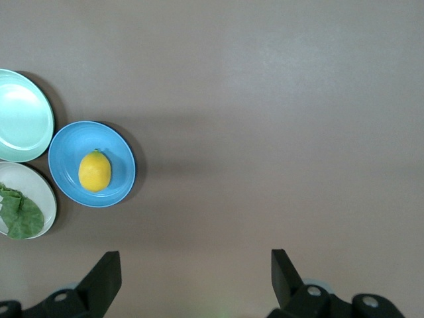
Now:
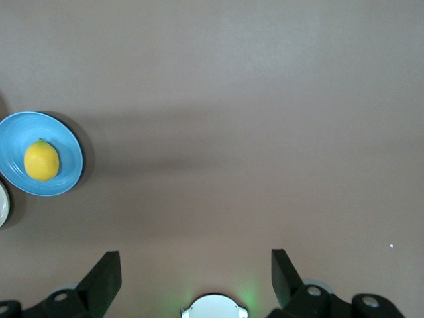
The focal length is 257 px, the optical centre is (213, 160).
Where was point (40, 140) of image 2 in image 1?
[95, 150]
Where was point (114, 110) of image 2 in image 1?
[172, 125]
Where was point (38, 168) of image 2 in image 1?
[91, 179]
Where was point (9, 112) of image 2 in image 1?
[69, 121]
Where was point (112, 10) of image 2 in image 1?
[183, 25]
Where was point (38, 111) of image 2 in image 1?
[96, 121]
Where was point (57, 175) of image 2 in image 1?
[108, 186]
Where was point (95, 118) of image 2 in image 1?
[151, 131]
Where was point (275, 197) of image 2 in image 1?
[331, 226]
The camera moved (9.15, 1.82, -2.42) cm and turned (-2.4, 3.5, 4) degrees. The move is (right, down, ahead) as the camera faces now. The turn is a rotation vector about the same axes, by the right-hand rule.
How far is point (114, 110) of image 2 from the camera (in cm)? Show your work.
In image 1: (172, 125)
Lens distortion: small
Corrected for the turn = (172, 125) rotated by (2.4, -3.5, -4) degrees = (153, 117)
Parallax in x = 153 - 114 = 39 px
Pixels from centre = 153 - 213 = -60 px
Depth = (focal length × move right - pixels from centre × move ahead) / parallax = (257 × 9.15 - (-60) × (-2.42)) / 39 = (2351.55 - 145.2) / 39 = 2206.35 / 39 = 56.6 cm
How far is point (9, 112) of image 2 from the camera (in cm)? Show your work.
In image 1: (69, 121)
Lens distortion: small
Corrected for the turn = (69, 121) rotated by (2.4, -3.5, -4) degrees = (44, 119)
Parallax in x = 44 - 9 = 35 px
Pixels from centre = 44 - 213 = -169 px
Depth = (focal length × move right - pixels from centre × move ahead) / parallax = (257 × 9.15 - (-169) × (-2.42)) / 35 = (2351.55 - 408.98) / 35 = 1942.57 / 35 = 55.5 cm
